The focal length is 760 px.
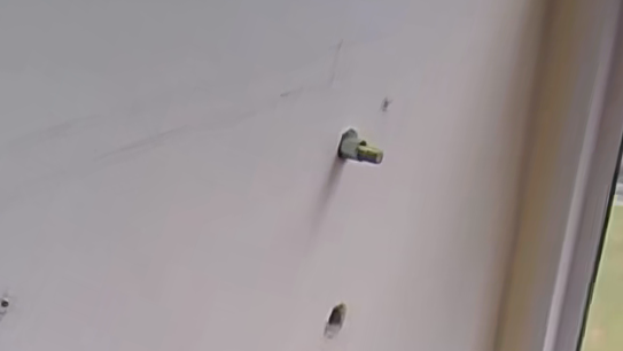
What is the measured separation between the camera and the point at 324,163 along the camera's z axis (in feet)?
1.558

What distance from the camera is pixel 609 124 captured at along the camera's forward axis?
745 mm

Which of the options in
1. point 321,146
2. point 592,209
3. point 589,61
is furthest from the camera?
point 592,209

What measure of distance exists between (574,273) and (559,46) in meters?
0.291

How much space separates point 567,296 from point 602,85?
259 mm

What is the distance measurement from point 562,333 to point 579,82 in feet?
1.034

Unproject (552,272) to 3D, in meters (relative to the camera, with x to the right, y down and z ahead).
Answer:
(0.262, 0.105, 0.822)

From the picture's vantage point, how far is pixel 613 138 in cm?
75.3

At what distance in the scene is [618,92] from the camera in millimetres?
725

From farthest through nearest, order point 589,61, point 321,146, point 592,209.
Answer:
point 592,209, point 589,61, point 321,146

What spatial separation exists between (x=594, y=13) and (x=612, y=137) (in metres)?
0.156

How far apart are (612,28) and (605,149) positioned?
14.1 centimetres

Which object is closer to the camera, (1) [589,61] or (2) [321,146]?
(2) [321,146]

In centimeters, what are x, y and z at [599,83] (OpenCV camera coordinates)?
(26.8, -8.6, 70.9)

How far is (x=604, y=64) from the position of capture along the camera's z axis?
27.50 inches

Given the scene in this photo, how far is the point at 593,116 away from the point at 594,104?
11 mm

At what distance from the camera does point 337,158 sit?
468 mm

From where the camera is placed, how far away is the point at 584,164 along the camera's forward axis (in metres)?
0.764

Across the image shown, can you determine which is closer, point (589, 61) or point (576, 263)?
point (589, 61)

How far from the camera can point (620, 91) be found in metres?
0.725

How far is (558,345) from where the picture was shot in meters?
0.864

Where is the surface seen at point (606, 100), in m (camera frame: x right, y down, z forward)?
(0.281, -0.072, 0.724)
